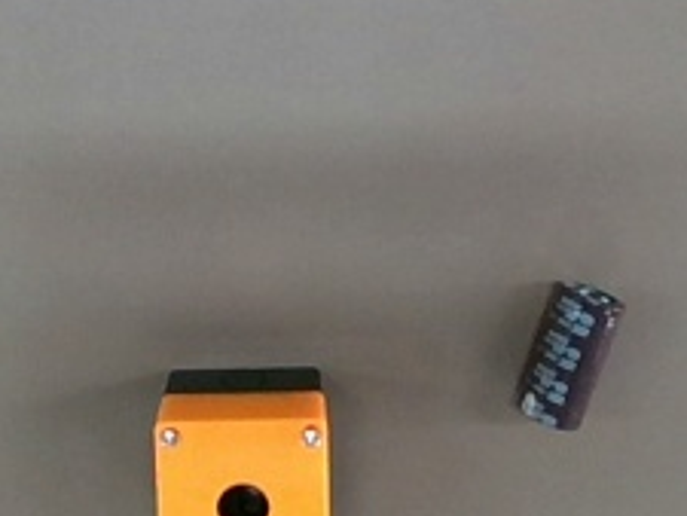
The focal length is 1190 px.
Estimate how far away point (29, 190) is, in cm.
53.5
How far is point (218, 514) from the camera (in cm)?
50.1
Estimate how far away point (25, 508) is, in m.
0.565
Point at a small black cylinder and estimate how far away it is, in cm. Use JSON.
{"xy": [572, 352], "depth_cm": 52.8}
